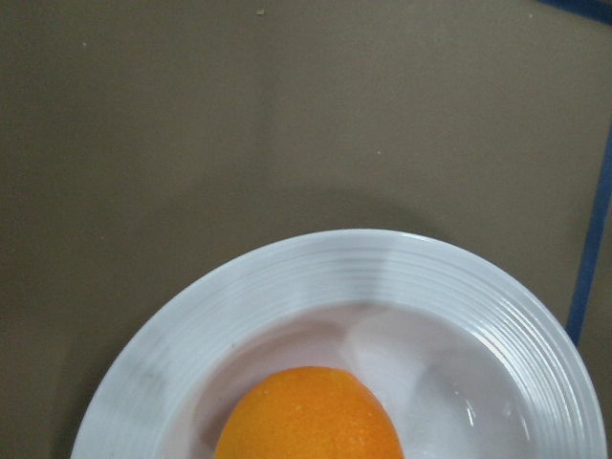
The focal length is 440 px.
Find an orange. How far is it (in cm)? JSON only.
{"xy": [309, 411], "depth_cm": 16.6}
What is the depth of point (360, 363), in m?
0.204
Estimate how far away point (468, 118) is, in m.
0.218
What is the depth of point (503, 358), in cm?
19.8
